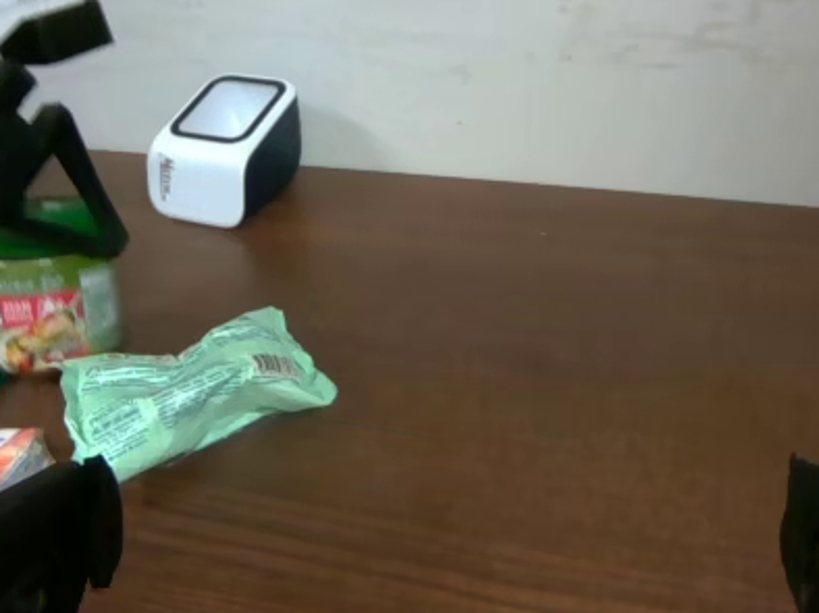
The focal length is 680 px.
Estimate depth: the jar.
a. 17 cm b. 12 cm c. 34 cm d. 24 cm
c
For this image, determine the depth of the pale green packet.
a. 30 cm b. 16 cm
a
